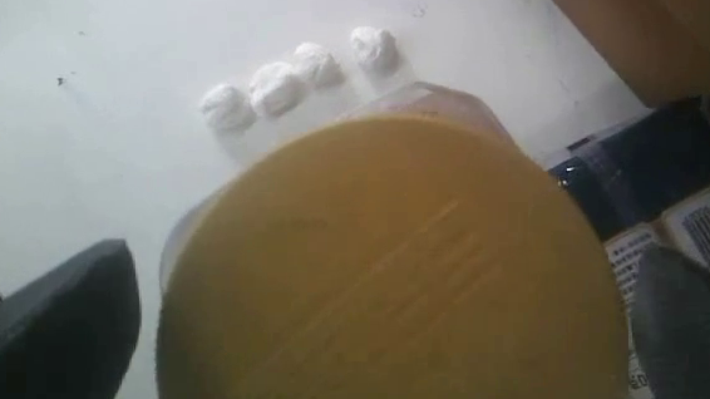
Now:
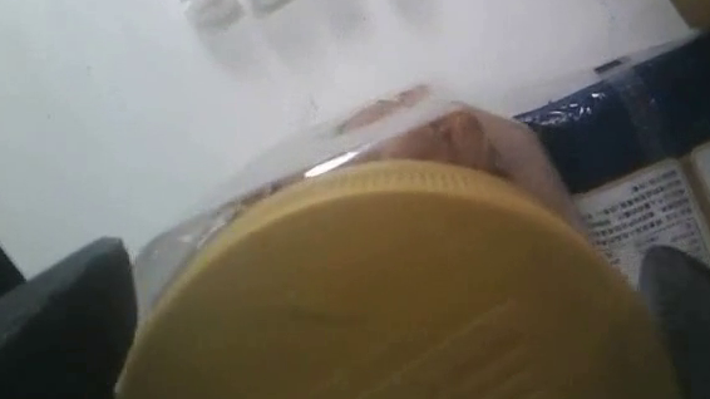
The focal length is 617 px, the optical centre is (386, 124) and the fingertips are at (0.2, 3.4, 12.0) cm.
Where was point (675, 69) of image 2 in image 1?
[635, 142]
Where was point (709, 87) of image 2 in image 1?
[668, 155]
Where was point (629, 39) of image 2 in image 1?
[593, 120]
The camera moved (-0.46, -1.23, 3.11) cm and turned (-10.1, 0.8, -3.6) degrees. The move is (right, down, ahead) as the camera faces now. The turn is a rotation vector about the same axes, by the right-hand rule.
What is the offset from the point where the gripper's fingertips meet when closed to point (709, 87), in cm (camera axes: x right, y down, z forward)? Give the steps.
In image 1: (668, 155)
Lens distortion: small
Corrected for the turn = (668, 155) rotated by (10.1, -0.8, 3.6) degrees = (660, 63)
Shift in x = 660 − 709 = -49 px
Pixels from centre = 660 − 386 = 274 px
Depth = (focal length × move right − pixels from centre × move ahead) / shift = (617 × (-0.46) − 274 × 3.11) / (-49) = (-283.82 − 852.14) / (-49) = -1135.96 / (-49) = 23.2 cm
Right of the camera = (x − centre x) × depth / focal length = (709 − 386) × 23.2 / 617 = 12.1 cm
Down from the camera = (y − centre y) × depth / focal length = (87 − 124) × 23.2 / 617 = -1.4 cm
From the fingertips = (right, down, depth) − fingertips = (12.1, -1.4, 23.2) − (0.2, 3.4, 12.0) = (11.9, -4.8, 11.2) cm
Would the fingertips close on that exact spot? no
